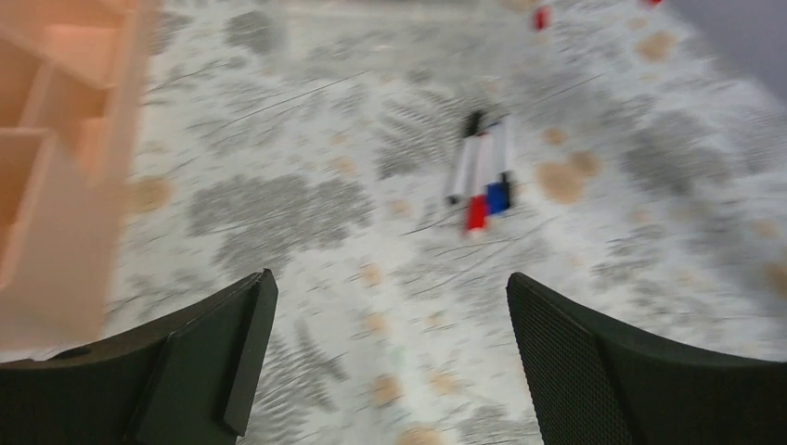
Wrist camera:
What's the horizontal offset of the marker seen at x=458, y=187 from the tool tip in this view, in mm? 53 to the right
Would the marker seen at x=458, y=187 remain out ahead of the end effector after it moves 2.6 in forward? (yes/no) yes
